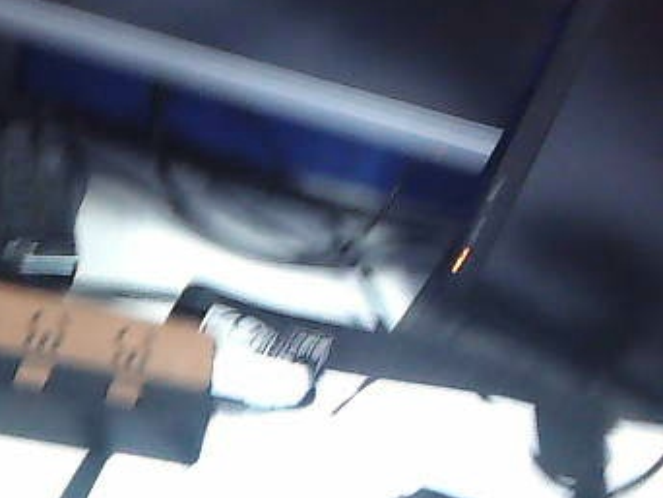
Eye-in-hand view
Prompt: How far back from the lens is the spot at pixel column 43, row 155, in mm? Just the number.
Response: 495

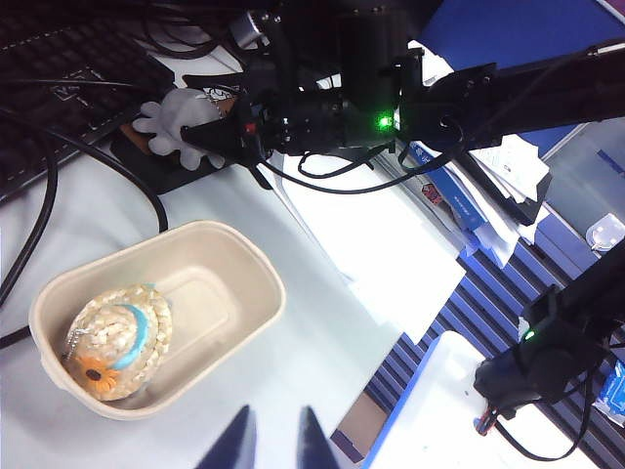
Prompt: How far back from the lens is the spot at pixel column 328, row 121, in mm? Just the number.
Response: 400

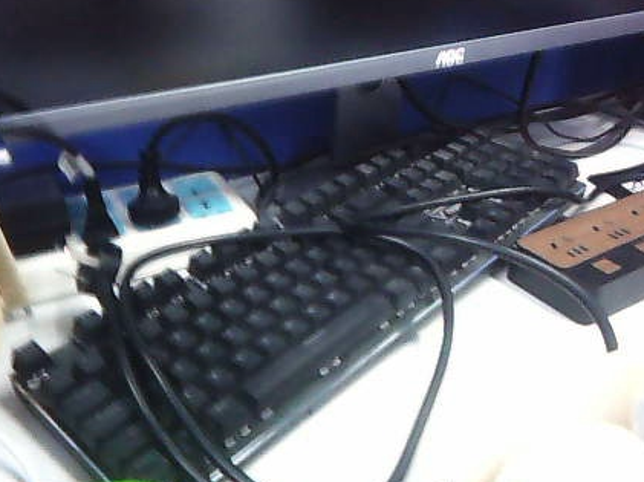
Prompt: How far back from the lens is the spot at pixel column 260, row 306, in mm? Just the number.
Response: 411

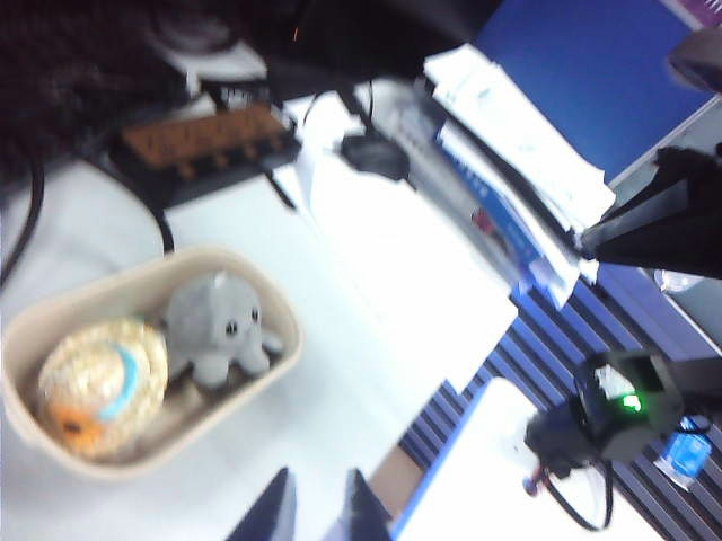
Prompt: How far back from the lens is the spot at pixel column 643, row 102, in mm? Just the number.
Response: 793

